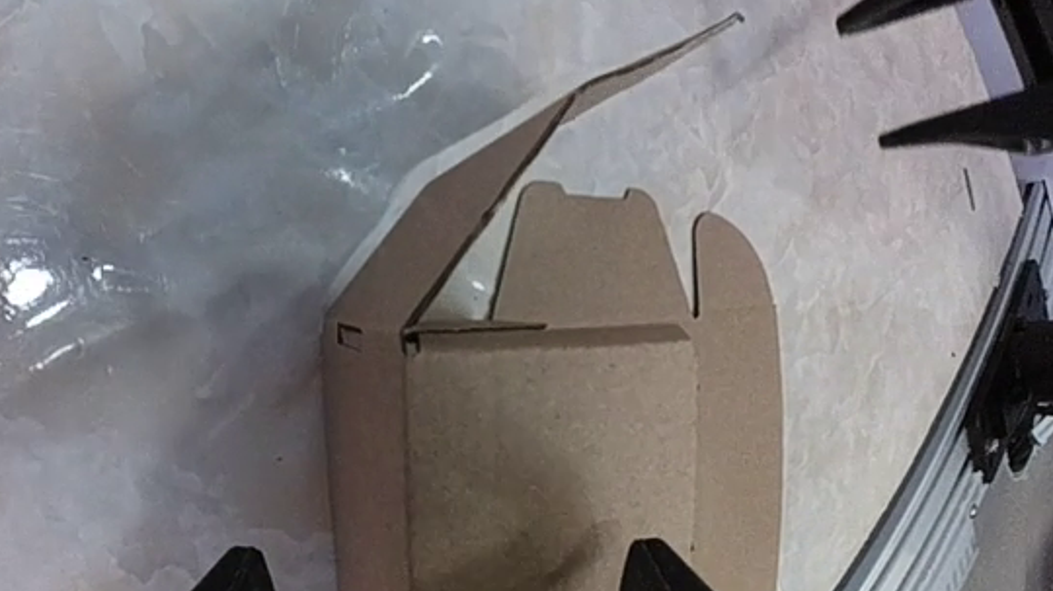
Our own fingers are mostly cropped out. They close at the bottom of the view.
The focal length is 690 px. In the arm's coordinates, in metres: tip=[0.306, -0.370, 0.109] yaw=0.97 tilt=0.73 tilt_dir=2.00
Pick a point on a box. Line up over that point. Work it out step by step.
Box: at (509, 447)
Spot straight below the gripper: (445, 575)
Gap right in the image ≈ 0.007 m
Gap up in the image ≈ 0.020 m
Image right, in the arm's axes = (cos(yaw), sin(yaw)) = (cos(0.97), sin(0.97)) = (0.565, 0.825)
Image up, in the arm's axes = (-sin(yaw), cos(yaw)) = (-0.825, 0.565)
Move = gap right × image right + gap up × image up = 0.007 × (0.565, 0.825) + 0.020 × (-0.825, 0.565) = (-0.013, 0.017) m
Goal = tip + move = (0.306, -0.370) + (-0.013, 0.017) = (0.293, -0.353) m
Distance to move = √((-0.013)² + 0.017²) = 0.021 m
Lined up before moving (within 0.02 m)? 0.021 ≥ 0.02, so no
